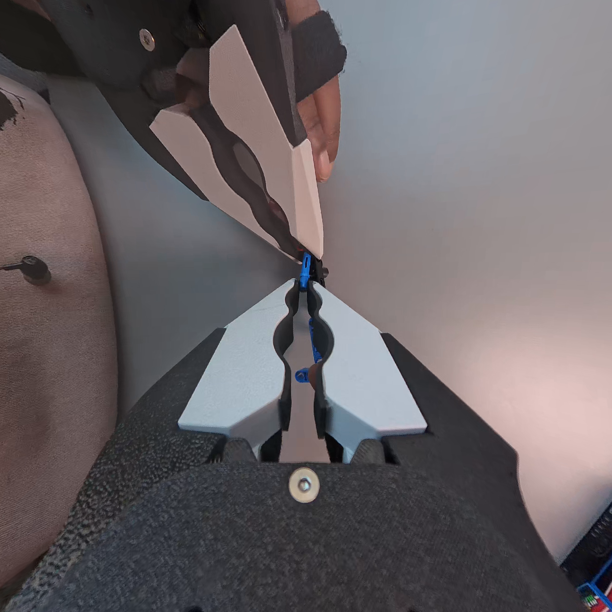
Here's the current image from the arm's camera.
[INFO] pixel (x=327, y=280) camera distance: 18.7 centimeters
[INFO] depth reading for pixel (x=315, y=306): 12.0 centimeters
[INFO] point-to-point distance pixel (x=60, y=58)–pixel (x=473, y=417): 34.1 centimeters
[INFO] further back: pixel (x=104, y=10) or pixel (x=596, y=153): Pixel (x=596, y=153)
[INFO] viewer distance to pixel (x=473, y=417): 6.6 centimeters
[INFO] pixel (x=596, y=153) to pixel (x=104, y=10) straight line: 27.1 centimeters
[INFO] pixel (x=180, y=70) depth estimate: 11.7 centimeters
